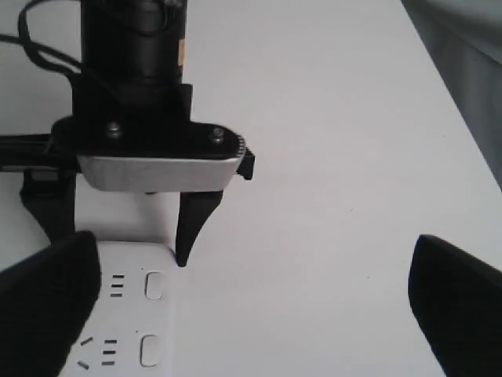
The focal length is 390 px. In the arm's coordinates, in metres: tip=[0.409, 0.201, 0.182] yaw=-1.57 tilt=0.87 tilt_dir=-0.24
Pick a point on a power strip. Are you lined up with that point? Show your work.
Power strip: pixel (124, 342)
Where the gripper would land if lowered vertically: (178, 334)
Gap right in the picture ~ -0.035 m
Gap up in the picture ~ -0.005 m
Picture right, in the arm's axes = (cos(yaw), sin(yaw)) = (cos(-1.57), sin(-1.57)) = (0.001, -1.000)
Picture up, in the arm's axes = (-sin(yaw), cos(yaw)) = (1.000, 0.001)
Move = gap right * picture right + gap up * picture up = -0.035 * (0.001, -1.000) + (-0.005) * (1.000, 0.001) = (-0.005, 0.035) m
New position = tip + move = (0.409, 0.201) + (-0.005, 0.035) = (0.404, 0.236) m
Distance to move = sqrt((-0.005)**2 + 0.035**2) = 0.035 m
Lined up (within 0.02 m)? 0.035 >= 0.02, so no
